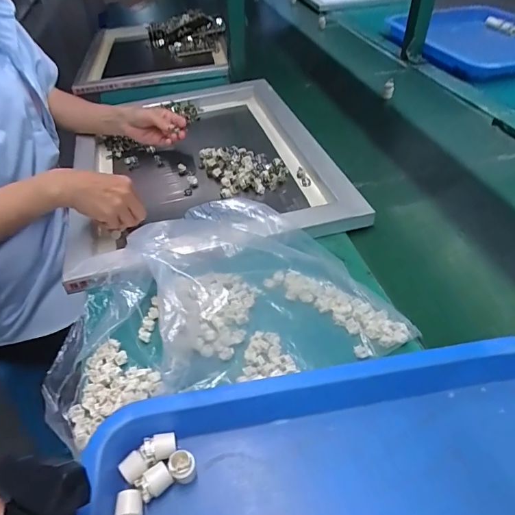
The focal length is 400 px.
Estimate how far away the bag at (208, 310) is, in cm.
44.2
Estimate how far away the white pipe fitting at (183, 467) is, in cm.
33.1
